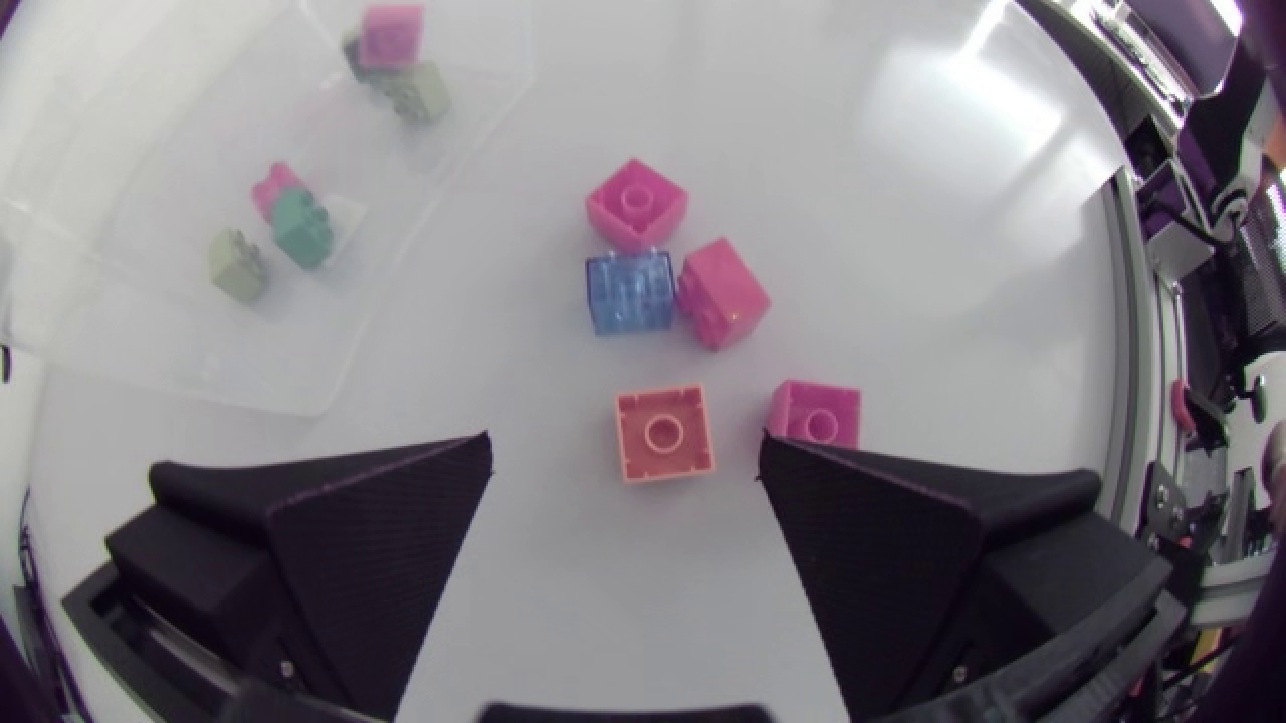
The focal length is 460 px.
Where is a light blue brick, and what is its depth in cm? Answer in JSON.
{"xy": [627, 292], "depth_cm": 16.2}
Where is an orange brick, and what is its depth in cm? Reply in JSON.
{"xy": [662, 436], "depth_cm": 15.6}
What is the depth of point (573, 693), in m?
0.136
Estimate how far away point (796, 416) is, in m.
0.158
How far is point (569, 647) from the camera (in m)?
0.144
